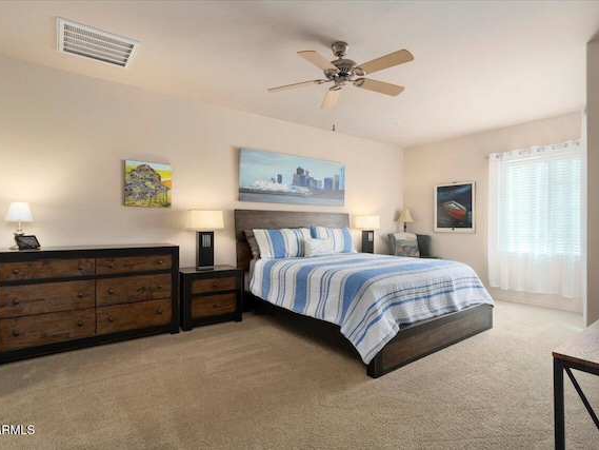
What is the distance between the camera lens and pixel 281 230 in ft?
14.9

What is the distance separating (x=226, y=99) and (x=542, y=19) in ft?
10.4

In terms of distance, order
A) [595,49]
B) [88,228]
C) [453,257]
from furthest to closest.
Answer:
[453,257], [88,228], [595,49]

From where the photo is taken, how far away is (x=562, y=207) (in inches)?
179

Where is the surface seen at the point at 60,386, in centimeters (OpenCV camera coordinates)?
(-173, 116, 236)

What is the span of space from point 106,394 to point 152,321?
3.76 feet

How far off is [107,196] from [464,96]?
4270 millimetres

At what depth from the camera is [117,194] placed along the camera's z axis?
365 cm

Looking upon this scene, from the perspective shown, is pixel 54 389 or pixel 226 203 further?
pixel 226 203

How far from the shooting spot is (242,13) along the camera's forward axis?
2.41 meters

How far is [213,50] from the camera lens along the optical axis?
2916 millimetres

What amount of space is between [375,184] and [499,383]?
420cm

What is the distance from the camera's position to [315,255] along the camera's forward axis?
4.43 meters

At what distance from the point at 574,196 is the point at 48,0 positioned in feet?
19.6

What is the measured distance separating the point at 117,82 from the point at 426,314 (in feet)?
13.2

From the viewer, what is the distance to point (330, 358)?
2887mm

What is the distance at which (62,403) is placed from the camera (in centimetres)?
214

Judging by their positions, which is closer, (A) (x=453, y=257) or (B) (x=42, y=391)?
(B) (x=42, y=391)

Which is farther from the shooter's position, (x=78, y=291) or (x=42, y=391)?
(x=78, y=291)

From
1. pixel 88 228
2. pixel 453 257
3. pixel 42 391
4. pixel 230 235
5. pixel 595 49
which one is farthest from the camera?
pixel 453 257

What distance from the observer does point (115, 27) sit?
2595mm

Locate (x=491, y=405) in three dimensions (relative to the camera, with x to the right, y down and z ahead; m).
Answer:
(1.25, 1.17, 2.15)

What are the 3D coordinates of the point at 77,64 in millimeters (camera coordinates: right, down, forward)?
(-2178, -1568, 3197)
